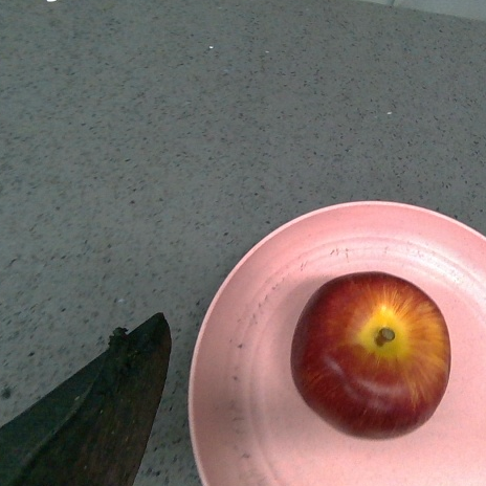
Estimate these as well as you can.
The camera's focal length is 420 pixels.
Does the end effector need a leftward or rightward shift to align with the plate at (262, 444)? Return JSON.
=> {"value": "left"}
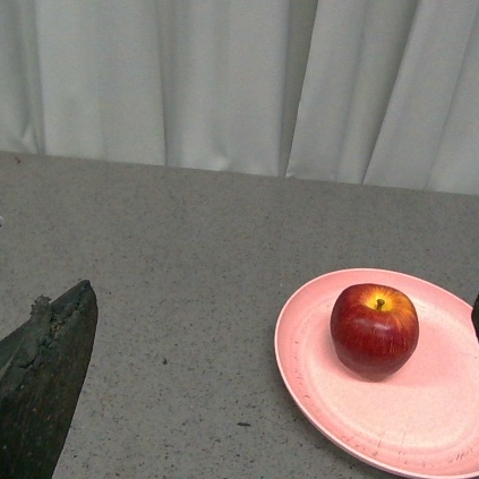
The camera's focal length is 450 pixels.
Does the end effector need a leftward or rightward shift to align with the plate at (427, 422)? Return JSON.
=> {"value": "right"}
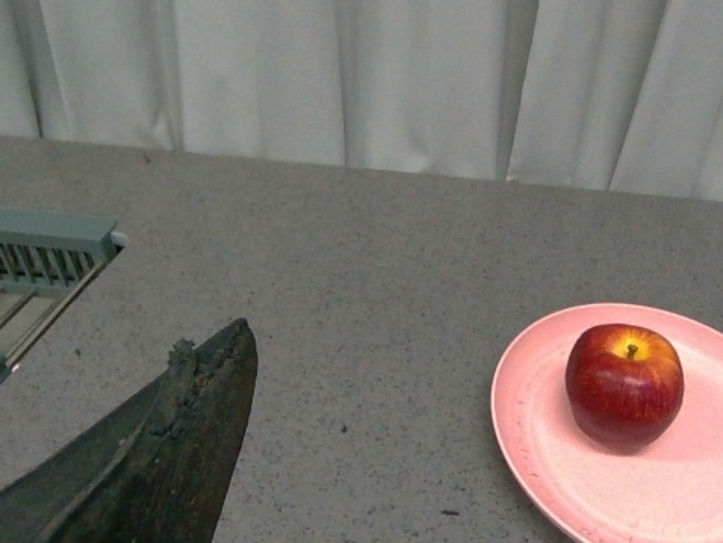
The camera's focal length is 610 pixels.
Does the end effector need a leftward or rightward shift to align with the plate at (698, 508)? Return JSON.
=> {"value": "right"}
